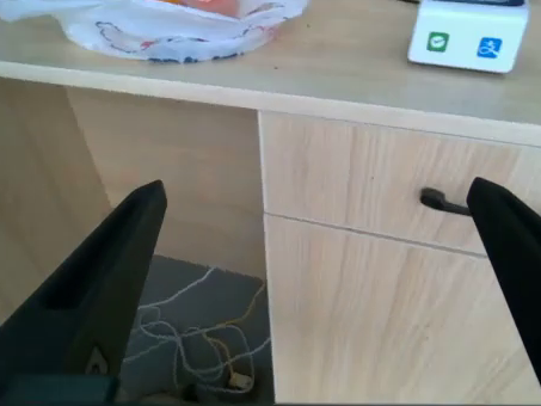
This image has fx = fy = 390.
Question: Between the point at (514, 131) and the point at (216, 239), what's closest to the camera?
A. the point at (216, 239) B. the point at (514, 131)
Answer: B

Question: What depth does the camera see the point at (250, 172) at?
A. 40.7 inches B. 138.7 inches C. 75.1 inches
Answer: A

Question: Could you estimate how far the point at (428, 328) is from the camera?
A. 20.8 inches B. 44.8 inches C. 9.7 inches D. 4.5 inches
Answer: A

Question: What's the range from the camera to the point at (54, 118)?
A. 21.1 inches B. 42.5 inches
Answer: B

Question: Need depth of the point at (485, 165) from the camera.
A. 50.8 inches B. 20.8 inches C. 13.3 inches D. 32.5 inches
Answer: C

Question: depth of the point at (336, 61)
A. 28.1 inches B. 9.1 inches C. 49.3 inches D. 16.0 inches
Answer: D

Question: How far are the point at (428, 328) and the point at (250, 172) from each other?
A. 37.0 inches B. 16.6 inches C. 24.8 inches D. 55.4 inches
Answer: C

